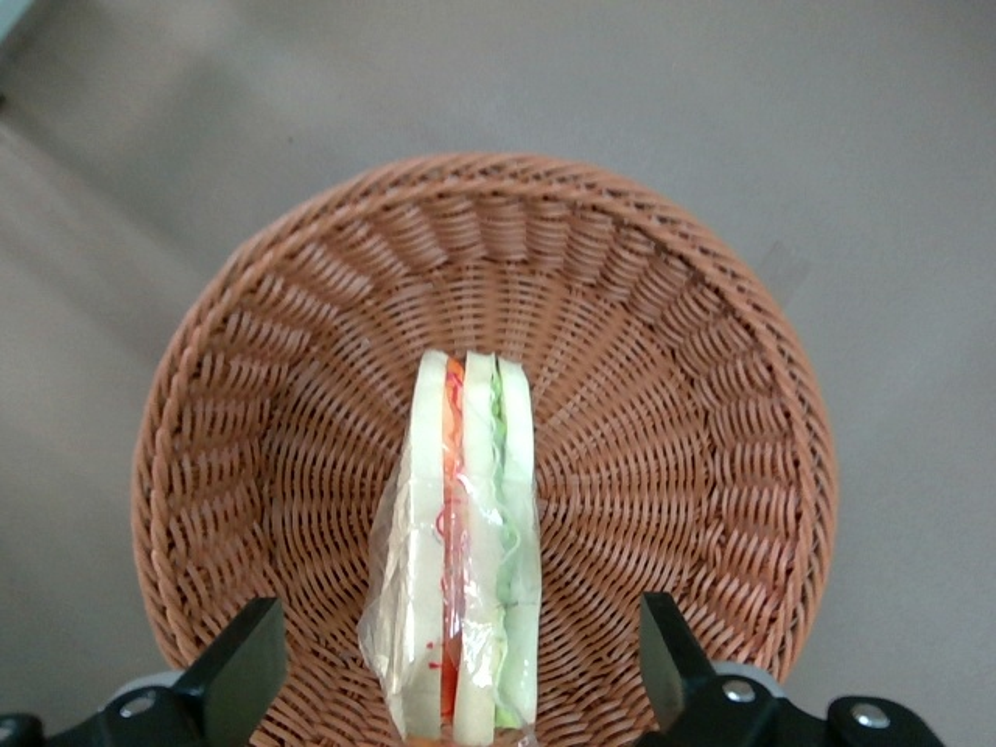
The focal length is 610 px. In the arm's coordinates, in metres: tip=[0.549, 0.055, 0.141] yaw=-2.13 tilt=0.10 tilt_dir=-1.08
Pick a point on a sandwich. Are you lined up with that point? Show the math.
Sandwich: at (467, 545)
Spot straight below the gripper: (460, 516)
Offset right in the image: about 0.003 m
Offset up in the image: about -0.008 m
Image right, in the arm's axes = (cos(yaw), sin(yaw)) = (cos(-2.13), sin(-2.13)) = (-0.531, -0.848)
Image up, in the arm's axes = (-sin(yaw), cos(yaw)) = (0.848, -0.531)
Move = offset right * image right + offset up * image up = 0.003 * (-0.531, -0.848) + (-0.008) * (0.848, -0.531) = (-0.008, 0.002) m
Goal = tip + move = (0.549, 0.055) + (-0.008, 0.002) = (0.541, 0.057) m
Length of the move = sqrt((-0.008)^2 + 0.002^2) = 0.008 m
Lined up (within 0.02 m)? 0.008 < 0.02, so yes
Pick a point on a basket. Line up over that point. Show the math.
Basket: at (671, 360)
Spot straight below the gripper: (460, 516)
Offset right in the image: about 0.103 m
Offset up in the image: about 0.053 m
Image right, in the arm's axes = (cos(yaw), sin(yaw)) = (cos(-2.13), sin(-2.13)) = (-0.531, -0.848)
Image up, in the arm's axes = (-sin(yaw), cos(yaw)) = (0.848, -0.531)
Move = offset right * image right + offset up * image up = 0.103 * (-0.531, -0.848) + 0.053 * (0.848, -0.531) = (-0.010, -0.115) m
Goal = tip + move = (0.549, 0.055) + (-0.010, -0.115) = (0.539, -0.060) m
Length of the move = sqrt((-0.010)^2 + (-0.115)^2) = 0.115 m
Lined up before the move (within 0.02 m)? 0.115 >= 0.02, so no
